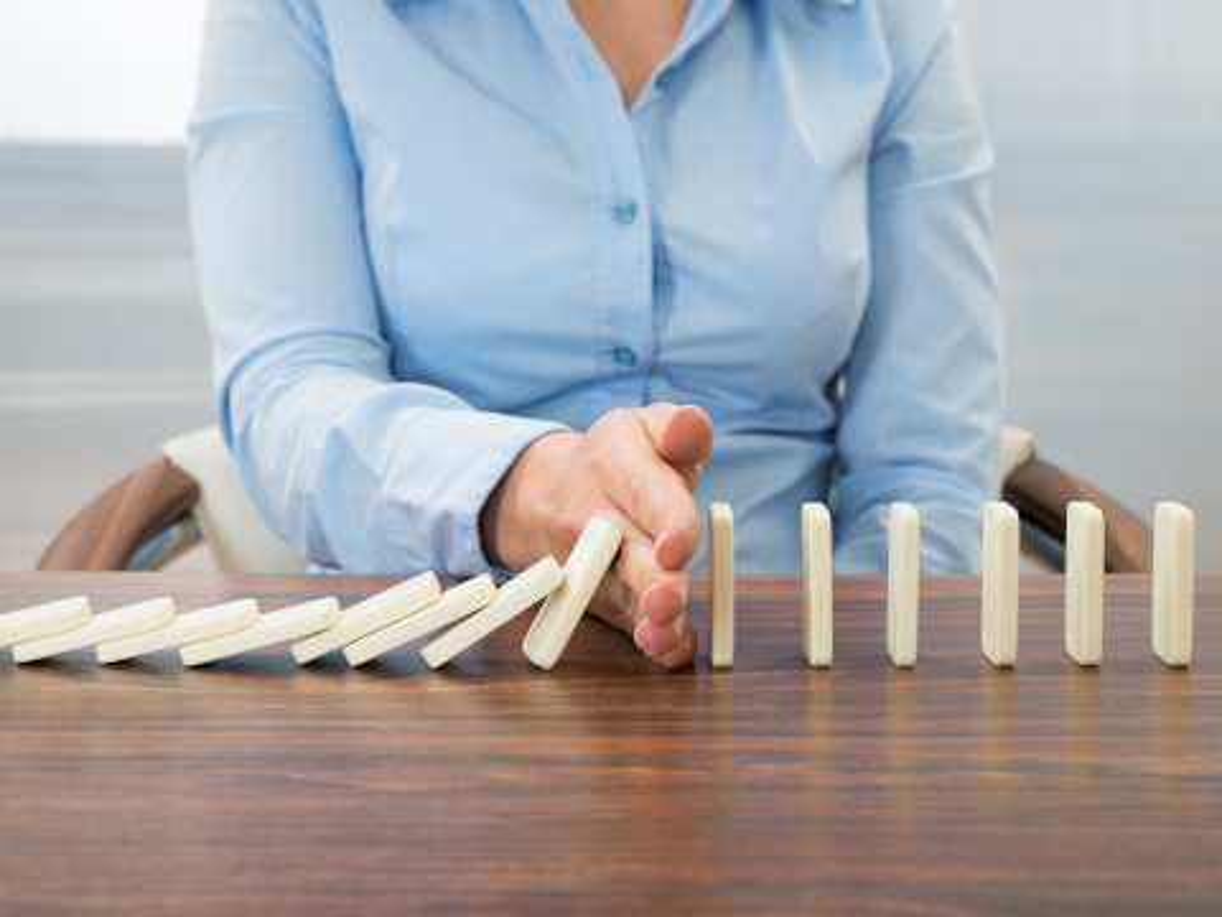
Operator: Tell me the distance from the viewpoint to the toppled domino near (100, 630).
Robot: 0.561 m
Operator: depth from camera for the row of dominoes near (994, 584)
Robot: 0.554 m
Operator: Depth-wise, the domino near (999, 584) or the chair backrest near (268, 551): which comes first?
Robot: the domino
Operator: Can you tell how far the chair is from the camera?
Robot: 1.051 m
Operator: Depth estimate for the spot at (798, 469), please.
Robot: 0.913 m
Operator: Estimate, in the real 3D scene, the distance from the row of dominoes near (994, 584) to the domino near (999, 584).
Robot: 0.003 m
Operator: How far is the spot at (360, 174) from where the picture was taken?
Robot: 0.889 m
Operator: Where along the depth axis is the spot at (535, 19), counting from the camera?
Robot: 0.862 m
